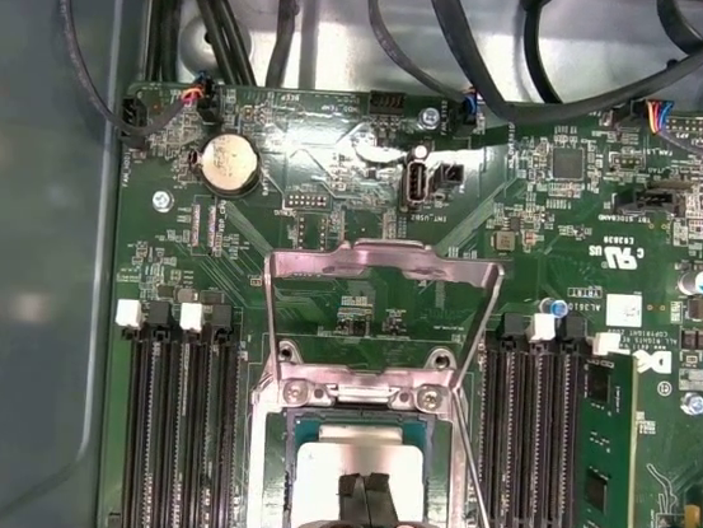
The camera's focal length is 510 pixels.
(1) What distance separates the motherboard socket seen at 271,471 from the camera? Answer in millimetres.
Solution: I'd estimate 172 mm.
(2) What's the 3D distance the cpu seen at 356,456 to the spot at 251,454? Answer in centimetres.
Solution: My estimate is 3.7 cm.
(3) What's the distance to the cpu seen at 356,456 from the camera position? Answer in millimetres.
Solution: It's roughly 167 mm from the lens.
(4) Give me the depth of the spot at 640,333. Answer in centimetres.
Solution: The camera is 18.5 cm from the spot at 640,333.
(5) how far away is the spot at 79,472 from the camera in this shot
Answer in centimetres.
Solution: 15.9 cm or so.
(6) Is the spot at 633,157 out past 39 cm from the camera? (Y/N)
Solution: N.
